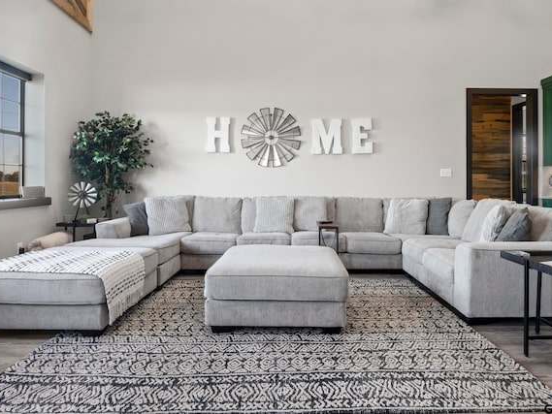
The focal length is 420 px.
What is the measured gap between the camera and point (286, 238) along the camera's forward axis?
489cm

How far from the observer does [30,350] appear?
2.61 m

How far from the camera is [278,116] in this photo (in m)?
5.82

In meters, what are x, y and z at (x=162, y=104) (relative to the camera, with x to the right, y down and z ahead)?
(-1.56, -1.42, 5.88)

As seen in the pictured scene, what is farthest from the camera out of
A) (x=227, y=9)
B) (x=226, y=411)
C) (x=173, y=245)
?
(x=227, y=9)

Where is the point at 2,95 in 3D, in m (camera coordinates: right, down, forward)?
(-2.88, -1.18, 4.53)

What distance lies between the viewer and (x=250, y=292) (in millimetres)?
2795

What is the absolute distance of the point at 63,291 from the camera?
276 centimetres

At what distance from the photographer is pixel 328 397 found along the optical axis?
198 centimetres

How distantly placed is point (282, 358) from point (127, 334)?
1.13 metres

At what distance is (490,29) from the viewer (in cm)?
573

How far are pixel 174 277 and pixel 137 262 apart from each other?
4.38ft

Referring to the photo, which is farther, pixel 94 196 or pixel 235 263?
pixel 94 196

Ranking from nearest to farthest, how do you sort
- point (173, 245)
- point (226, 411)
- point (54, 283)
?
point (226, 411) < point (54, 283) < point (173, 245)

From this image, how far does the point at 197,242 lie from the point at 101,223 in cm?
104

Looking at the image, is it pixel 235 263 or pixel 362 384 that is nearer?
pixel 362 384

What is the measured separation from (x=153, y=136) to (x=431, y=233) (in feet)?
12.8

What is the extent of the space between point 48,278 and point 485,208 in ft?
13.0

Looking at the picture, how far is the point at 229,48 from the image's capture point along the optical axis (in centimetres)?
584

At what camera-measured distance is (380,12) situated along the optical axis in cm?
577

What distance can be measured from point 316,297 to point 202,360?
2.69 ft

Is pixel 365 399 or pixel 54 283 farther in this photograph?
pixel 54 283

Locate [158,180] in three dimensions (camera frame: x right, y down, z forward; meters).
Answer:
(-1.62, -0.36, 5.89)
